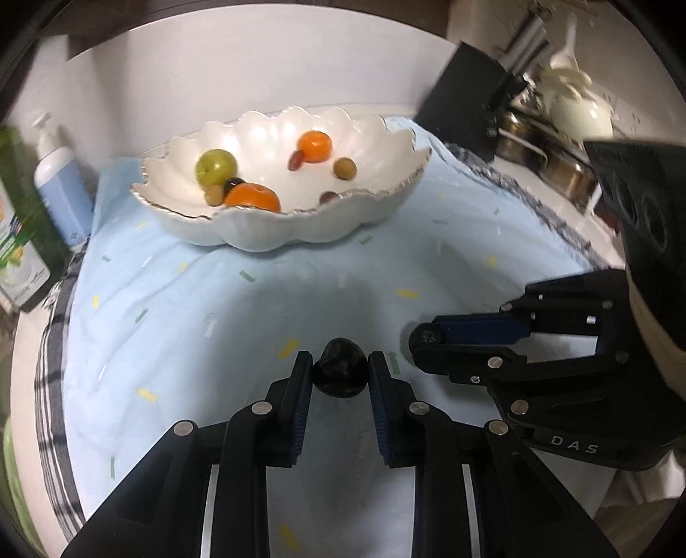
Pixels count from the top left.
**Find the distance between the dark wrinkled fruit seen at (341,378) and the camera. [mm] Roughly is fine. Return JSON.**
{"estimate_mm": 112}

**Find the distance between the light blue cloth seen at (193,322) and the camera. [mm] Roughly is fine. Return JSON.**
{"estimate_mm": 157}

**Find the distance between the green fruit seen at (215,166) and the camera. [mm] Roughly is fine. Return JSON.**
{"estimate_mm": 227}

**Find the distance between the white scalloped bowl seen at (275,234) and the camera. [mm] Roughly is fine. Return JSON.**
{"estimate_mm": 156}

